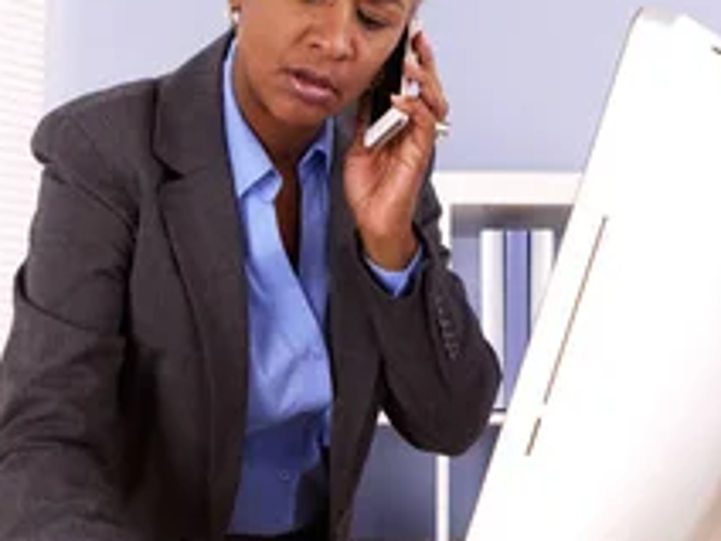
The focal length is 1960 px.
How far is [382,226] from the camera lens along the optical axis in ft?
5.45

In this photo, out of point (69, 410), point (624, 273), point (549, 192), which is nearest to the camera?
point (624, 273)

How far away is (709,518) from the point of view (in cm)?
142

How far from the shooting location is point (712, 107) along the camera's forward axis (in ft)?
3.89

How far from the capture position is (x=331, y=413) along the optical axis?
5.58 ft

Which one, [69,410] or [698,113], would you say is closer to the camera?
[698,113]

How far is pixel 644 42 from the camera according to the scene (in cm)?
114

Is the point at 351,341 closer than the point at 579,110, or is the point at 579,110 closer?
the point at 351,341

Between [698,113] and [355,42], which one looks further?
[355,42]

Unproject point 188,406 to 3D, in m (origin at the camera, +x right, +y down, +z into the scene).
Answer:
(-0.14, 0.11, 1.64)

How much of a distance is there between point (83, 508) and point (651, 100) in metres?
0.52

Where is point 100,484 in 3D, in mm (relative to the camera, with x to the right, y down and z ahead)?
(-195, 161, 1463)

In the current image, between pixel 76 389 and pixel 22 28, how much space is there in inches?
111

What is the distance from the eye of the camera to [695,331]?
1.24 m

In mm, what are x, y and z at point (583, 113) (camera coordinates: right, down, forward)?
(480, -336, 4224)

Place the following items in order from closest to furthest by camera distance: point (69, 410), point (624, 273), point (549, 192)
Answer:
point (624, 273) < point (69, 410) < point (549, 192)

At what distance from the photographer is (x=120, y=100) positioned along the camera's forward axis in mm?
1702

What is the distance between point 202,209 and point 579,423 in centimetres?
56

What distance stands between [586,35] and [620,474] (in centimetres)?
311

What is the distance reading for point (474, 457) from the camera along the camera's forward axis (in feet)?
13.2

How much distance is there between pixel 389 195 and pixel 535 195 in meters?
2.20

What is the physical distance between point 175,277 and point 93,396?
5.4 inches

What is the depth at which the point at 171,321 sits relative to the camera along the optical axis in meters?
1.63
